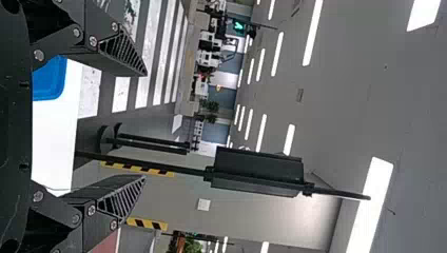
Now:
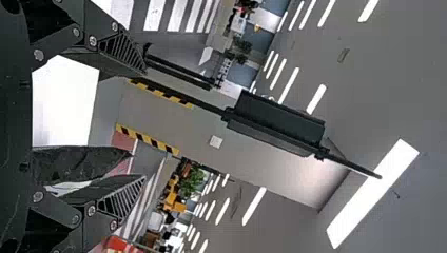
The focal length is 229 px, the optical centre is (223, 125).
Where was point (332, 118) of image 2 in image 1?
[308, 153]
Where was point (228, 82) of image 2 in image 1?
[204, 143]
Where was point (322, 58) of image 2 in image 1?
[283, 102]
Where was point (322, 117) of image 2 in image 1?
[298, 154]
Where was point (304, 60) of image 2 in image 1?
[268, 107]
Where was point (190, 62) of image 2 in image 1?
[162, 132]
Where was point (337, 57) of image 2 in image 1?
[296, 98]
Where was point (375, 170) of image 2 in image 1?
[363, 192]
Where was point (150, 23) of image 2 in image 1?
[117, 105]
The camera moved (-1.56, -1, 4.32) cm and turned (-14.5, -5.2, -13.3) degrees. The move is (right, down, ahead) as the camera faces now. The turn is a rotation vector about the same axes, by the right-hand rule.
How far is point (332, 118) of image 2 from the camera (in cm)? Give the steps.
Same point in image 1: (308, 153)
Lens distortion: small
With the camera's turn undone = (308, 153) rotated by (14.5, 5.2, 13.3) degrees = (329, 117)
Disparity in x = 329 − 332 = -3 px, too small to triangulate
Depth by eye ≈ 342.1 cm
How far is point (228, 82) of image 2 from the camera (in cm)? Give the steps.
Same point in image 1: (204, 143)
Lens distortion: small
With the camera's turn undone = (204, 143) rotated by (14.5, 5.2, 13.3) degrees = (228, 83)
Disparity in y = 83 − 82 = 1 px, too small to triangulate
Depth by eye ≈ 1303.5 cm
